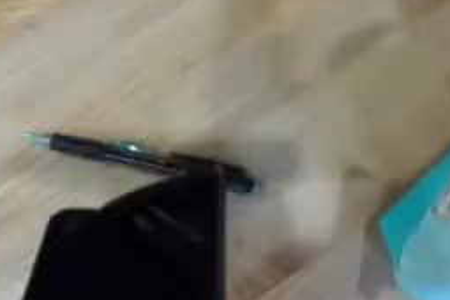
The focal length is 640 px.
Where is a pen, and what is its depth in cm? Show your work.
Location: (142, 157)
Edge pixels: (38, 134), (257, 182)
Span in the image = sqrt((257 - 38)^2 + (182 - 134)^2) = 224 px
True span: about 13.8 cm
Distance = focal length * true span / span in the image = 640 * 13.8 / 224 = 39.4 cm
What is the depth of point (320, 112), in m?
0.419
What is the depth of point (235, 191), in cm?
40.1
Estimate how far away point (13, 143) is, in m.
0.398
